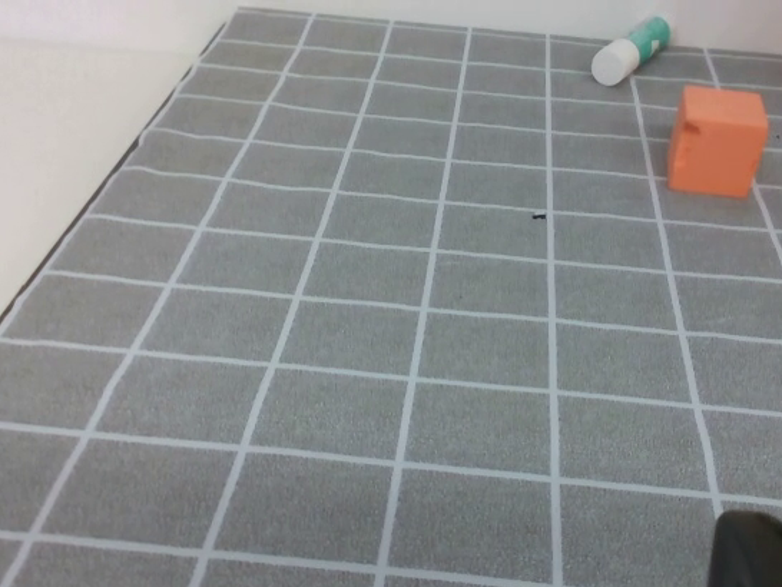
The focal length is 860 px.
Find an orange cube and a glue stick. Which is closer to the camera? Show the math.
Orange cube: at (719, 139), depth ~ 39.7 cm
Glue stick: at (626, 53), depth ~ 50.0 cm
Comparison: 39.7 < 50.0
Closer: orange cube
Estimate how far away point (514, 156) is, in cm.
43.8
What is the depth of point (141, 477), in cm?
26.8
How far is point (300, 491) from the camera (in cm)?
26.6
